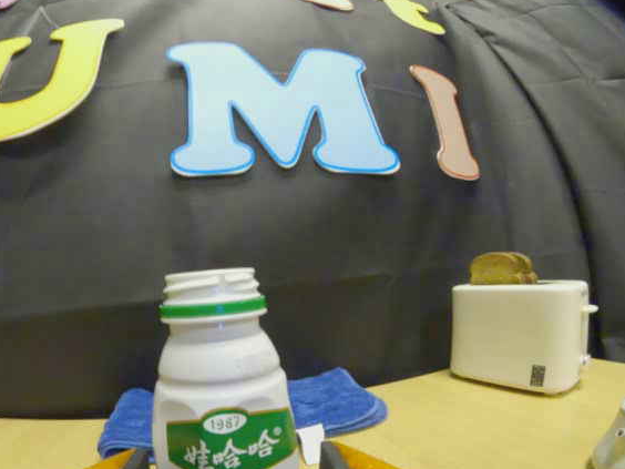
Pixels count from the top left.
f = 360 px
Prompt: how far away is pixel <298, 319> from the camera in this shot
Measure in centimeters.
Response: That's 51.4 cm.

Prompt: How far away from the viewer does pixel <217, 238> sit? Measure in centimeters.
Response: About 48.5 cm.

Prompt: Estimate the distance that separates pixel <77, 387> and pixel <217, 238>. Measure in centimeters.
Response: Approximately 32.5 cm.

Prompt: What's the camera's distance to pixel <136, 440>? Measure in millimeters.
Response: The depth is 279 mm.

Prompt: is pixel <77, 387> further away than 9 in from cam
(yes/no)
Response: yes

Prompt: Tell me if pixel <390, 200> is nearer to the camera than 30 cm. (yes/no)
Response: no

